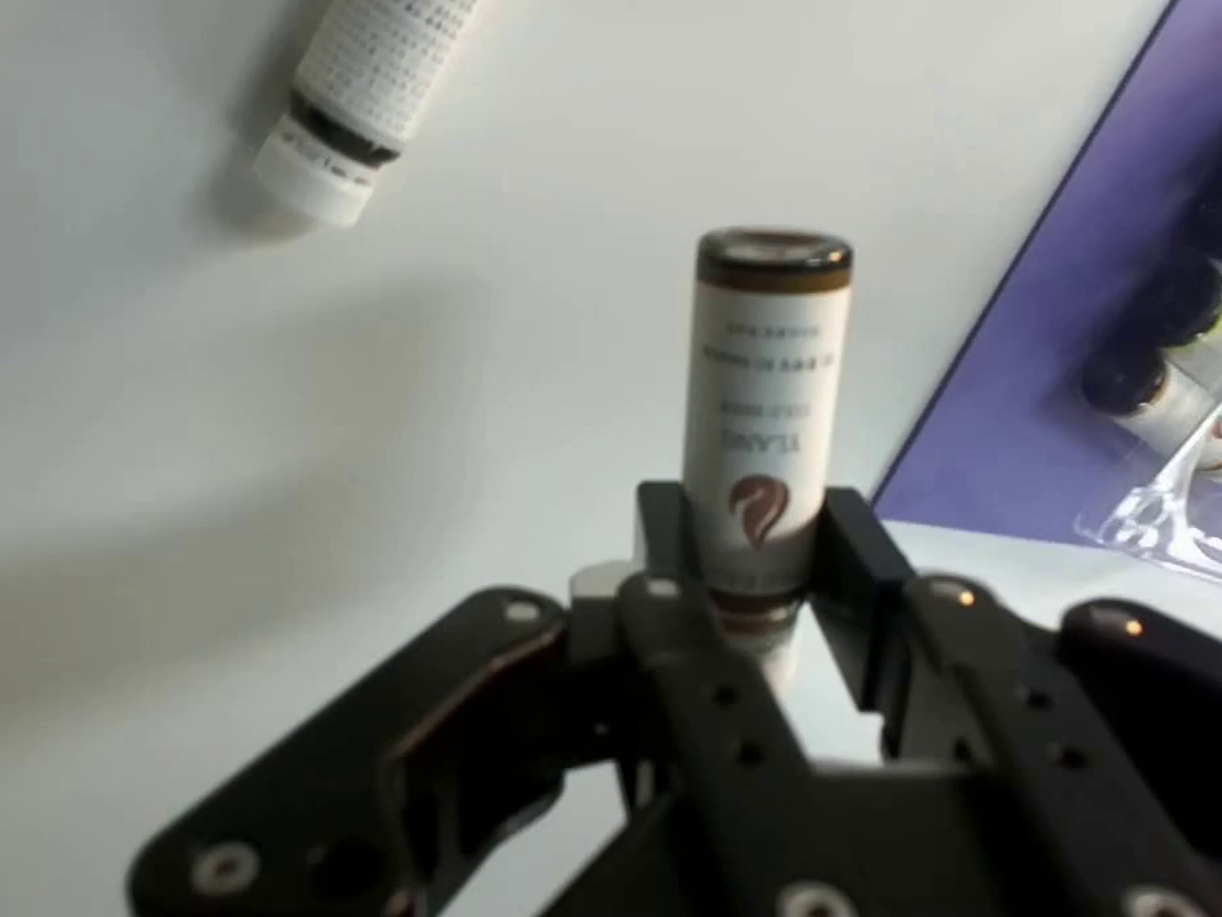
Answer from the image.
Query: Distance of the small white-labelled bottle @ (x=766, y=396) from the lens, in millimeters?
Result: Approximately 147 millimeters.
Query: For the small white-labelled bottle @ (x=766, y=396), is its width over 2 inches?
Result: No.
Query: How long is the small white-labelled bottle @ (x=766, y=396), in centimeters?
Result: Approximately 6.5 centimeters.
